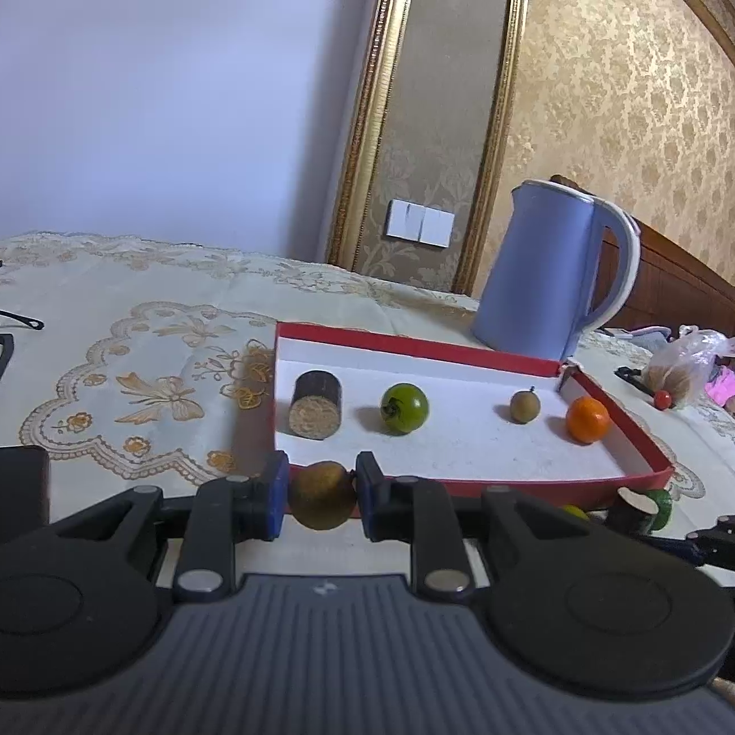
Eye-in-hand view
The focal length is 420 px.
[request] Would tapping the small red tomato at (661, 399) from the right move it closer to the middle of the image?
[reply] yes
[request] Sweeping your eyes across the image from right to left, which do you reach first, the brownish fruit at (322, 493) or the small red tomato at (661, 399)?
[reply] the small red tomato
